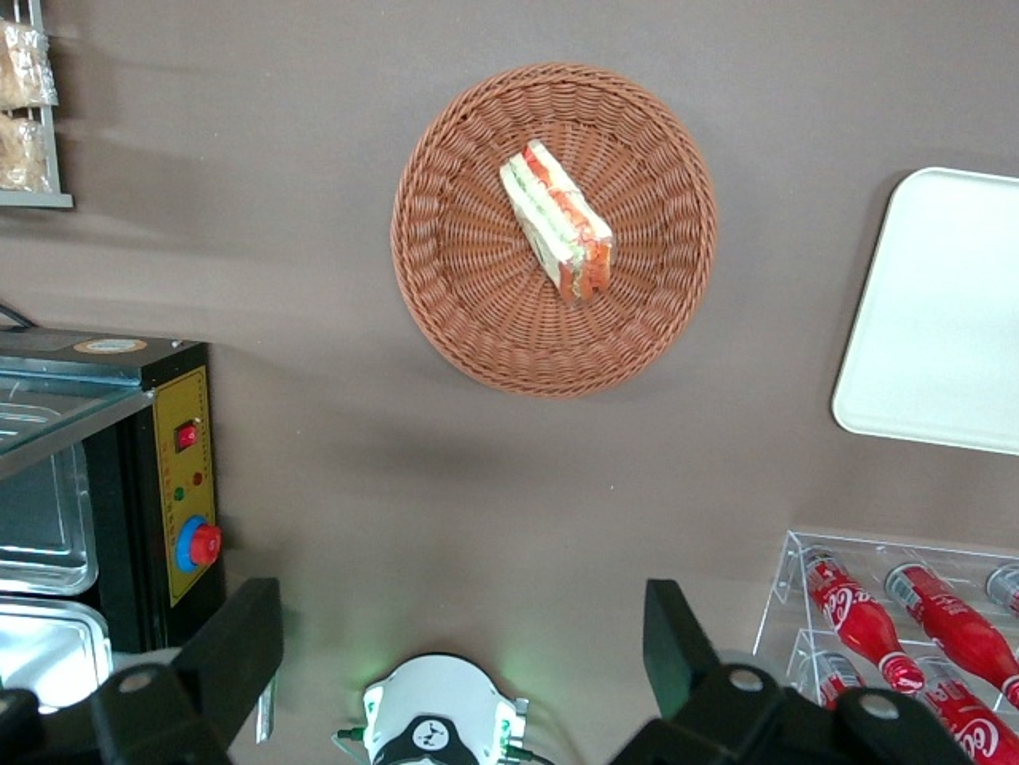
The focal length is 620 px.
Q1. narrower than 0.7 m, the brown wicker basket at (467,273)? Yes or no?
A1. Yes

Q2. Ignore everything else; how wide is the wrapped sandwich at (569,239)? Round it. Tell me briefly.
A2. Around 0.06 m across.

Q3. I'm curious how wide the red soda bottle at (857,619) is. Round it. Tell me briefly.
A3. roughly 0.05 m

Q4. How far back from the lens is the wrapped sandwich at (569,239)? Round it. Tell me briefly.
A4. 0.48 m or so.

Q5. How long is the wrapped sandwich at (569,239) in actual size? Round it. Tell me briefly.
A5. Probably 0.15 m.

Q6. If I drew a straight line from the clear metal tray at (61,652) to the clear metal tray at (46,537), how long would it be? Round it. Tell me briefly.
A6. ~0.13 m

